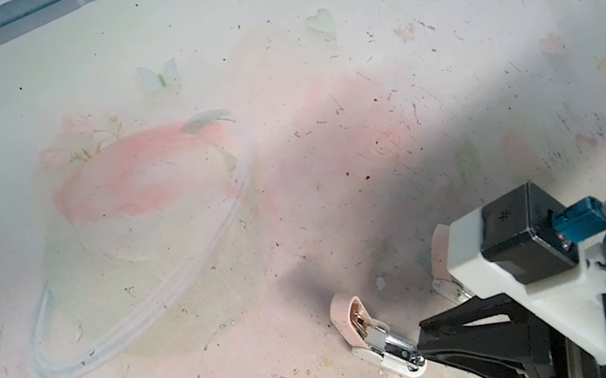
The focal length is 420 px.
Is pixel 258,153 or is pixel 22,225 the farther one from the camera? pixel 258,153
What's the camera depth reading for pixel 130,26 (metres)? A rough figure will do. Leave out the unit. 0.45
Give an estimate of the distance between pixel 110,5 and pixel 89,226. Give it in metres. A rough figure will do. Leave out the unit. 0.24
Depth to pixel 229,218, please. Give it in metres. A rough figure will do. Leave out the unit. 0.38
